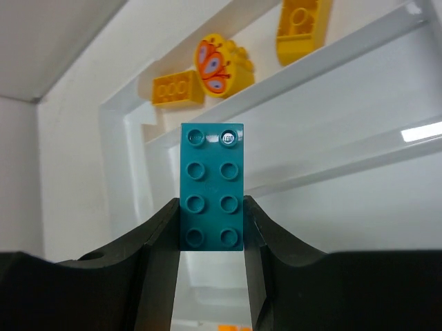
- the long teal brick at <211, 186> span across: 3.0 centimetres.
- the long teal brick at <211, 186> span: 6.2 centimetres.
